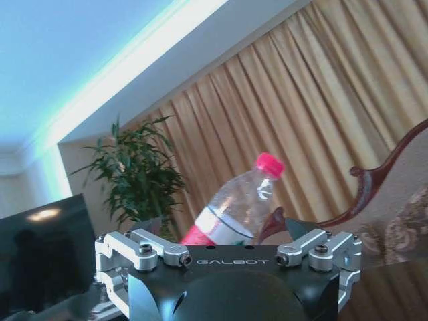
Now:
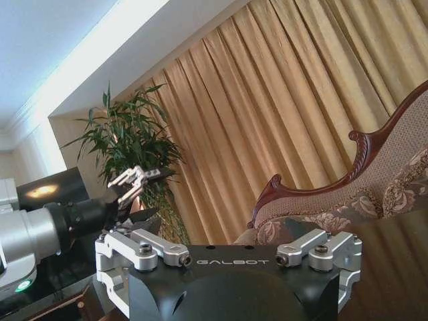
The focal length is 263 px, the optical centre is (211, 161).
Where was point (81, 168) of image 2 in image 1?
[87, 195]
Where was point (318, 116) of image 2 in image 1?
[320, 150]
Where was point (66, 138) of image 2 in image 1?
[74, 165]
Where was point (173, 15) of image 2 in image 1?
[182, 54]
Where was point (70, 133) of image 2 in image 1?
[78, 160]
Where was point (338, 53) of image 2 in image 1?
[337, 91]
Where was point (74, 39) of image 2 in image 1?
[88, 73]
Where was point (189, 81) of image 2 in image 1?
[195, 112]
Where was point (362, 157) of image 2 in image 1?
[364, 193]
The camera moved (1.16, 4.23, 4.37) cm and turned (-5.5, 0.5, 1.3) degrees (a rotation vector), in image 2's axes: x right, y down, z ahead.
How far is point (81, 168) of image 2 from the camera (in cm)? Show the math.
Match in image 1: (87, 195)
Lens distortion: small
Without the rotation = (87, 195) rotated by (5.5, -0.5, -1.3) degrees = (86, 172)
Shift in x = 86 − 81 = 5 px, too small to triangulate
Estimated depth ≈ 265.9 cm
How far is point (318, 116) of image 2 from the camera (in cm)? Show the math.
Match in image 1: (320, 150)
Lens distortion: small
Without the rotation = (320, 150) rotated by (5.5, -0.5, -1.3) degrees = (318, 122)
Shift in y = 122 − 116 = 6 px, too small to triangulate
Estimated depth ≈ 209.3 cm
